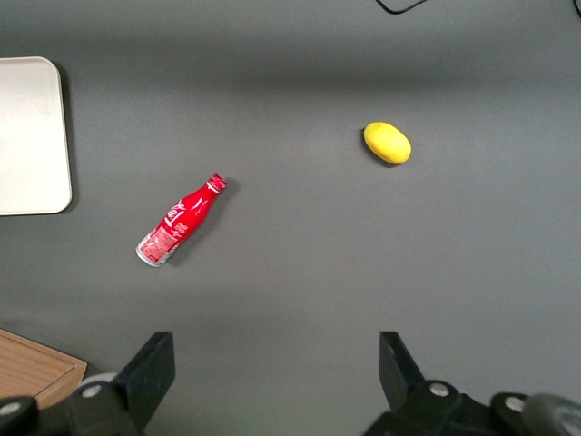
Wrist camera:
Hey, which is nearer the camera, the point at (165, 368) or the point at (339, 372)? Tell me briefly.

the point at (165, 368)

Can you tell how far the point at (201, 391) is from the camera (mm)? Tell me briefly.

Estimated at 634 millimeters.

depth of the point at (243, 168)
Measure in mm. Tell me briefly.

Its depth is about 582 millimeters.

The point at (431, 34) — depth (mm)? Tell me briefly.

Looks like 562 millimeters.

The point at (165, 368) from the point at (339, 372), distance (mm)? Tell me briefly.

About 554 millimeters.

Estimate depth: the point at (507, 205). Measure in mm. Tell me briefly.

Maybe 592 millimeters.

